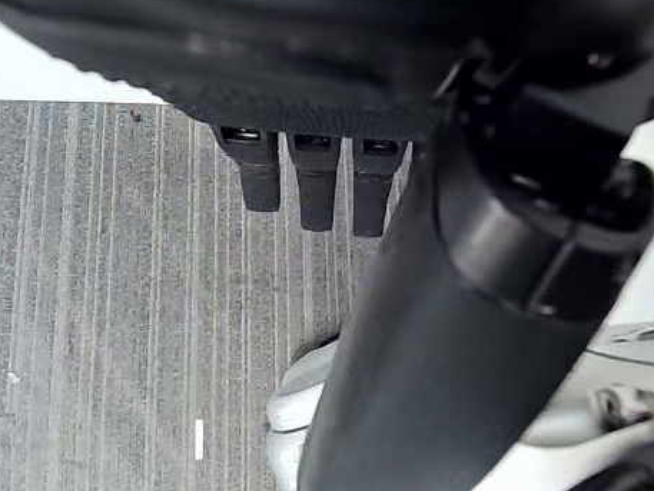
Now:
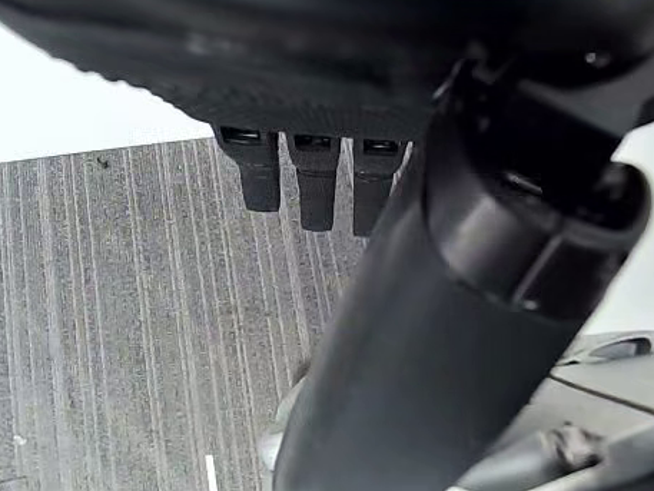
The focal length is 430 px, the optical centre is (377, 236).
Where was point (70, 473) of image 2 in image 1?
[59, 417]
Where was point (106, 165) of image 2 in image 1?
[138, 119]
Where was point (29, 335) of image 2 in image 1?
[38, 275]
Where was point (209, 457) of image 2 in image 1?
[199, 421]
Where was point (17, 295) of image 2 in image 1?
[32, 234]
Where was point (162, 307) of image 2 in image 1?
[173, 267]
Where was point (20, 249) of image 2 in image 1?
[41, 189]
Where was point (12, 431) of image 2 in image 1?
[7, 368]
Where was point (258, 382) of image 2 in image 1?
[257, 355]
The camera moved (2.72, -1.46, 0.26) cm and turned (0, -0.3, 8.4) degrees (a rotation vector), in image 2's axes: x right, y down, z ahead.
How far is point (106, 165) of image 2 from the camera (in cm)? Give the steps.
Same point in image 1: (138, 119)
Lens distortion: small
Corrected for the turn = (138, 119) rotated by (0, 0.3, -8.4) degrees = (126, 155)
Parallax in x = 126 − 106 = 20 px
Pixels from centre = 126 − 377 = -251 px
Depth = (focal length × move right − pixels from centre × move ahead) ÷ parallax = (430 × 2.72 − (-251) × 0.26) ÷ 20 = (1169.6 − (-65.26)) ÷ 20 = 1234.86 ÷ 20 = 61.7 cm
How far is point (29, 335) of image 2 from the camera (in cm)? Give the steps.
Same point in image 1: (38, 275)
Lens distortion: small
Corrected for the turn = (38, 275) rotated by (0, 0.3, -8.4) degrees = (51, 324)
Parallax in x = 51 − 29 = 22 px
Pixels from centre = 51 − 377 = -326 px
Depth = (focal length × move right − pixels from centre × move ahead) ÷ parallax = (430 × 2.72 − (-326) × 0.26) ÷ 22 = (1169.6 − (-84.76)) ÷ 22 = 1254.36 ÷ 22 = 57.0 cm
